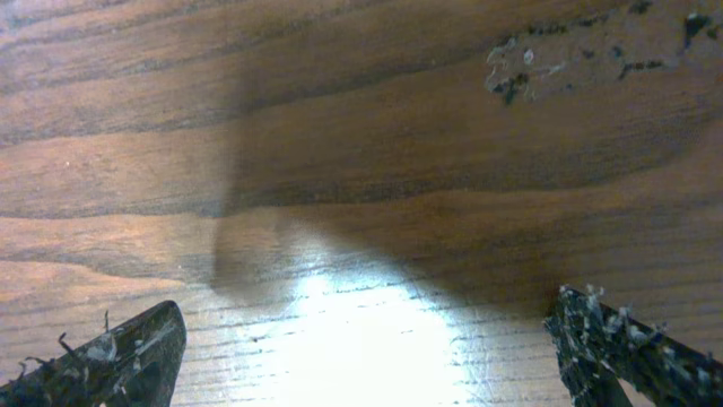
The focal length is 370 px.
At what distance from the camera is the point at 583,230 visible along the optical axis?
9.2cm

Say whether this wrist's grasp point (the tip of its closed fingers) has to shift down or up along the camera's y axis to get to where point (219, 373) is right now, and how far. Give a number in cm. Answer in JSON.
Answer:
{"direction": "down", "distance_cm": 2.1}

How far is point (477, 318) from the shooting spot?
101mm

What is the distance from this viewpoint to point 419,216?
9.8 cm

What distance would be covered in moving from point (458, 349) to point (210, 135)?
0.305 feet

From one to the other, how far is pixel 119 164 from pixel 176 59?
0.121 feet

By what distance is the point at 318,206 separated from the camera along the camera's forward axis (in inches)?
4.03

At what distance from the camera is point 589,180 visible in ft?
0.29

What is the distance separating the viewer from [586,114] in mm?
87

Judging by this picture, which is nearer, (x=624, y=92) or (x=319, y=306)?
(x=624, y=92)

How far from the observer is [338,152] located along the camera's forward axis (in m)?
0.10

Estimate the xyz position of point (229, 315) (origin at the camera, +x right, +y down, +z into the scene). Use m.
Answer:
(-0.040, 0.036, 0.114)

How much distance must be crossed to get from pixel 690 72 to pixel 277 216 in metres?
0.11

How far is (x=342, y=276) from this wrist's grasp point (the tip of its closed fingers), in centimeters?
1.8

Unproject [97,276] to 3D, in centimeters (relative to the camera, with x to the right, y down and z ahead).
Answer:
(-8.5, 2.4, 11.9)

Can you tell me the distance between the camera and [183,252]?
0.367ft

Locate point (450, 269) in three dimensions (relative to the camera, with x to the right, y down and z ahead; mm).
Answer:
(25, 18, 100)

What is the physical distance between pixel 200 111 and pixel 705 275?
138 millimetres

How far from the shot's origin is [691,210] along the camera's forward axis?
0.09 m

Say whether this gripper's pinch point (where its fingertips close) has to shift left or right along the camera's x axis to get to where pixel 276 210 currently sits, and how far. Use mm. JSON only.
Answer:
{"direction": "left", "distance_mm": 23}

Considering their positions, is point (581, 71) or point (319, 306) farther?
point (319, 306)

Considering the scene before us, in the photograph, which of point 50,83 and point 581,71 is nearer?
point 581,71

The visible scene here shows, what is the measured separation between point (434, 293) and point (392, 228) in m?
0.02

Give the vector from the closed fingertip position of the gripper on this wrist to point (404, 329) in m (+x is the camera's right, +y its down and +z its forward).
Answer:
(0.014, 0.002, 0.011)
